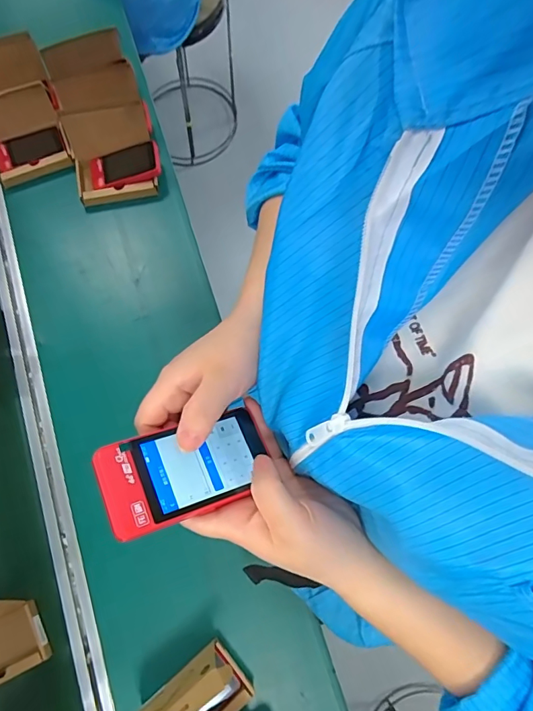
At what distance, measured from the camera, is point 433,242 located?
22.1 centimetres

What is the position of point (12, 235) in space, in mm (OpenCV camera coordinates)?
(-488, -224, 820)

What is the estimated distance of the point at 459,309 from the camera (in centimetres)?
25.0

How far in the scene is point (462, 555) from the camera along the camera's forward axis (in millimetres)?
255

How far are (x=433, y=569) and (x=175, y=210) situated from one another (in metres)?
0.687

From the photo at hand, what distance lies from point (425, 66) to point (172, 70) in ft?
5.723

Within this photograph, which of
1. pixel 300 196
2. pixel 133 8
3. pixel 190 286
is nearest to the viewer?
pixel 300 196

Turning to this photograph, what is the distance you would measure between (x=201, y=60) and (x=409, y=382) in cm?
171.5

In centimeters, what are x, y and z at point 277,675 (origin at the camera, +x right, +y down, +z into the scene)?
(1.1, 44.0, 59.0)

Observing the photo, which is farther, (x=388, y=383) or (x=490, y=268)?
(x=388, y=383)

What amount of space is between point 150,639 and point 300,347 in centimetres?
52.5

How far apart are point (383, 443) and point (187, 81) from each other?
1.788m

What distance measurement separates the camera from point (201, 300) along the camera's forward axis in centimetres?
75.4

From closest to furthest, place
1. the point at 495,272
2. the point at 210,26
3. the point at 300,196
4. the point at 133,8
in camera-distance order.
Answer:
the point at 495,272, the point at 300,196, the point at 133,8, the point at 210,26

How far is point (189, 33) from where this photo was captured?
1.293 metres

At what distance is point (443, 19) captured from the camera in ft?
0.689

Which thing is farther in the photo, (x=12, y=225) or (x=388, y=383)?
(x=12, y=225)

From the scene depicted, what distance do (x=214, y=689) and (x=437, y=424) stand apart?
0.465m

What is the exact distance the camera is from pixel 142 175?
0.760m

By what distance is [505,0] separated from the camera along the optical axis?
197mm

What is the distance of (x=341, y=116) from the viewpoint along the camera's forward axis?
246 mm

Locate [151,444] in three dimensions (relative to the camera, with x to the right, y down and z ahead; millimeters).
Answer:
(-80, 62, 296)
